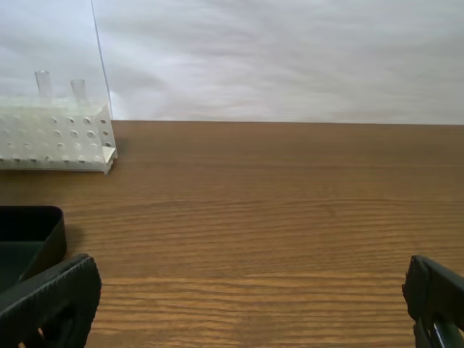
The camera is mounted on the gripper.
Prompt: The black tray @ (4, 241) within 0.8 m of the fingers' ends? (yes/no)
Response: Yes.

